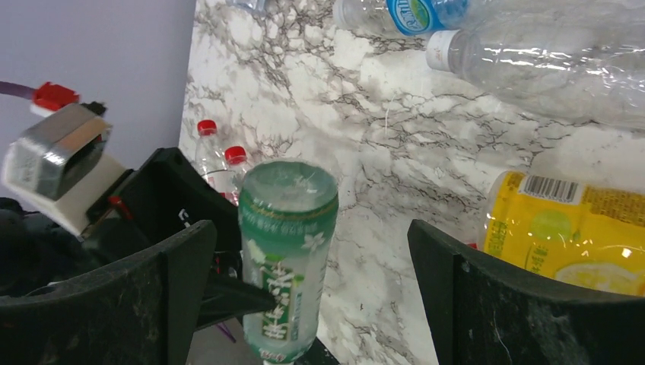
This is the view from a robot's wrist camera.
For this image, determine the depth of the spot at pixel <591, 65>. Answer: 0.222 m
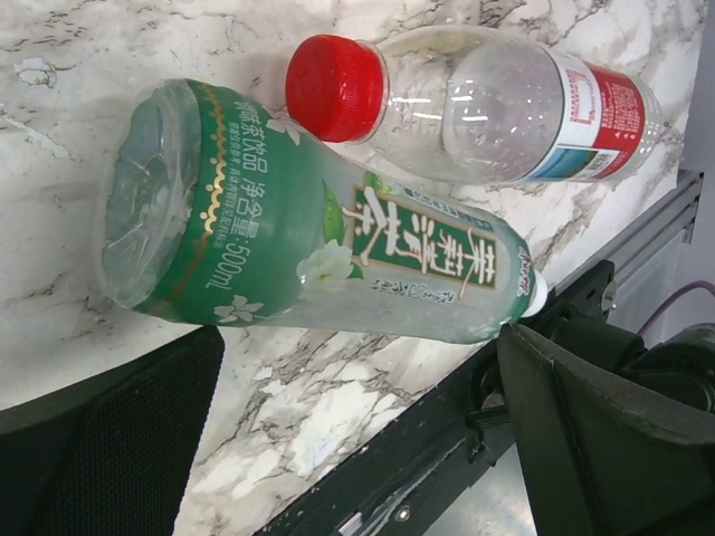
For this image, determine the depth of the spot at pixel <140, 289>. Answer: 0.115 m
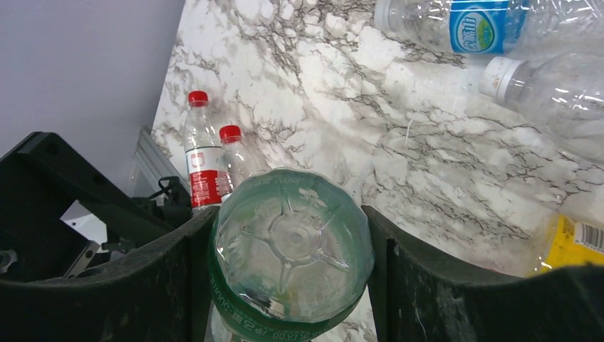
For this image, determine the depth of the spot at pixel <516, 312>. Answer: 0.044 m
